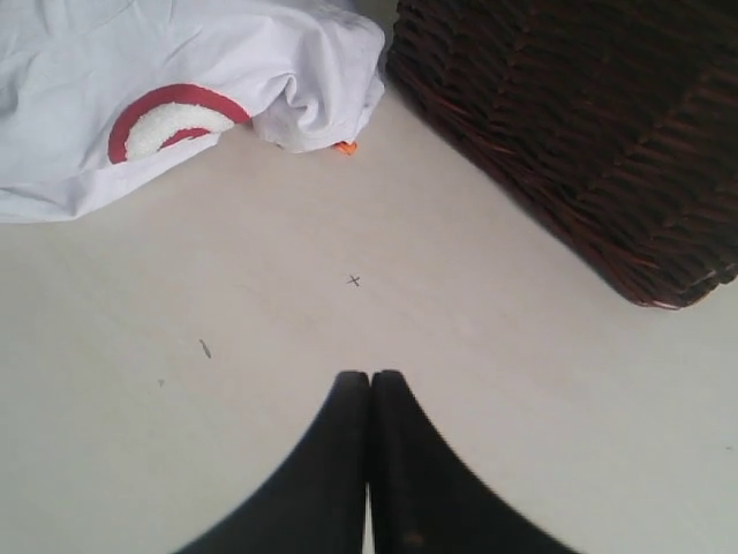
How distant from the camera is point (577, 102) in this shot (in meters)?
0.300

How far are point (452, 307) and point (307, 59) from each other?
18.9cm

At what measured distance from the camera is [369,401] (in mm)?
101

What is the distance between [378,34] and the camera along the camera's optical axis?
394 mm

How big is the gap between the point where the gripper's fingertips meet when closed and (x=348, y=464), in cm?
3.9

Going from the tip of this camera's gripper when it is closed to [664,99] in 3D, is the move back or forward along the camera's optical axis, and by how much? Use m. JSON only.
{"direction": "forward", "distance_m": 0.142}

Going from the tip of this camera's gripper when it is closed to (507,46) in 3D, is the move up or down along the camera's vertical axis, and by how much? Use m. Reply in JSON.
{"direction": "up", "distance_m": 0.146}

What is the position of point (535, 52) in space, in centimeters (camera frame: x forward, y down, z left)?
(29.8, -10.6, -8.8)

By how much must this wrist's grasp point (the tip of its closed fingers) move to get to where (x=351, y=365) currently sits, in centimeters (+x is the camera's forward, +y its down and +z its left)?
(23.3, 3.4, 1.1)

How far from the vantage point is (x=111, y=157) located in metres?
0.378

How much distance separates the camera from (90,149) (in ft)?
1.241

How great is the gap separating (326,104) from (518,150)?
129mm

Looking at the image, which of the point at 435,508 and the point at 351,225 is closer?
the point at 435,508

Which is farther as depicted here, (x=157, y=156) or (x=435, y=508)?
(x=157, y=156)

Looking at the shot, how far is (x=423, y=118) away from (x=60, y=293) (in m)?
0.270

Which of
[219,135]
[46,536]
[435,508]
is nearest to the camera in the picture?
[435,508]

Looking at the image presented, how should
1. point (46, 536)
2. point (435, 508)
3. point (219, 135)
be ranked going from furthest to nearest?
point (219, 135) → point (46, 536) → point (435, 508)

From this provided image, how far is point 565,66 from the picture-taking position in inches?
11.42

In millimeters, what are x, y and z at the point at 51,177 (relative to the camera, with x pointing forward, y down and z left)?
(375, -51, 206)

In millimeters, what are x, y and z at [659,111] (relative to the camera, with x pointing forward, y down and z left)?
(269, -68, -137)

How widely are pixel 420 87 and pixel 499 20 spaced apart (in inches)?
3.85

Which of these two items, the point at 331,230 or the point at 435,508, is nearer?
the point at 435,508

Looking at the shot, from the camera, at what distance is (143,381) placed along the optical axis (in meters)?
0.341

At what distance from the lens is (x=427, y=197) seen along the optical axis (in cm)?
39.7

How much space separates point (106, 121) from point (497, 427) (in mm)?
318

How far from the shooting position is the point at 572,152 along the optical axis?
1.081 ft

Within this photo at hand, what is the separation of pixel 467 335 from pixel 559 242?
0.095 metres
